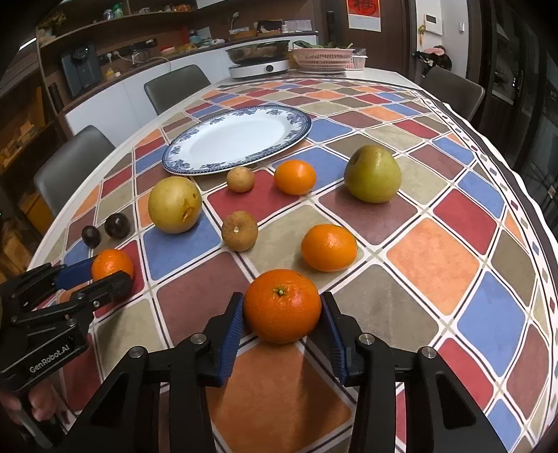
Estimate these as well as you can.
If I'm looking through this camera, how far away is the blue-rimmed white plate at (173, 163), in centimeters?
around 25.5 centimeters
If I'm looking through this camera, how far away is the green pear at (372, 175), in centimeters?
around 14.9 centimeters
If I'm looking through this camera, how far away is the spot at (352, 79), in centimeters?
around 56.9 centimeters
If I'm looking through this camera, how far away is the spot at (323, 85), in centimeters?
around 49.7 centimeters
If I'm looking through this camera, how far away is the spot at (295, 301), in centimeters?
around 9.8 centimeters
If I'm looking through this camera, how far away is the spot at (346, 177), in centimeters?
around 17.3 centimeters
